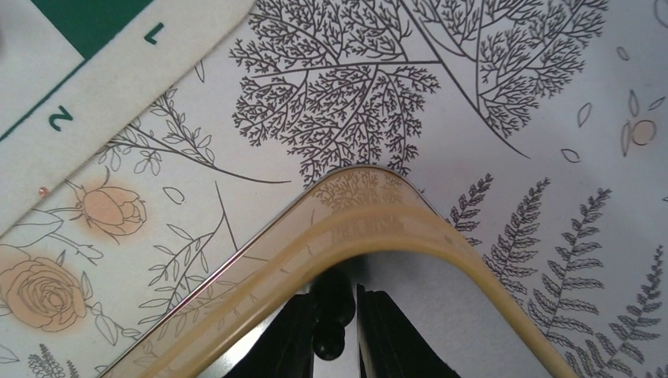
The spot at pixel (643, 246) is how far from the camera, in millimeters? 108
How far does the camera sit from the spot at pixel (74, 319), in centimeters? 11.2
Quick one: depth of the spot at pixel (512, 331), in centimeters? 11.0
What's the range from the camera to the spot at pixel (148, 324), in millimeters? 113
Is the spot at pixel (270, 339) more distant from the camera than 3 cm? Yes.
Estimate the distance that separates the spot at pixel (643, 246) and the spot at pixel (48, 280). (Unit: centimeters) 19.3
